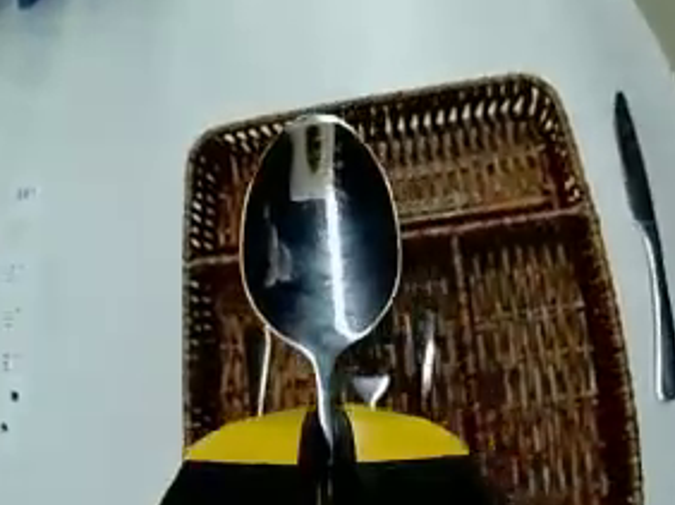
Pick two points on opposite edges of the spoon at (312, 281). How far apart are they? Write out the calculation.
True size ≈ 4.0 cm
Endpoints: (245, 281), (398, 281)
Apparent size = 398 - 245 = 153 px
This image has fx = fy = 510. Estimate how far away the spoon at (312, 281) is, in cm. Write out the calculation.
Depth = focal length · true size / apparent size = 510 · 4.0 / 153 = 13.3 cm
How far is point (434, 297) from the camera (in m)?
0.309
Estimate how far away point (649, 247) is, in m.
0.284
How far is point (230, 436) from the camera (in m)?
0.096
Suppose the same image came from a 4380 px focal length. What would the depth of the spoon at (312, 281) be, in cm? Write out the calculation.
Depth = focal length · true size / apparent size = 4380 · 4.0 / 153 = 114.5 cm
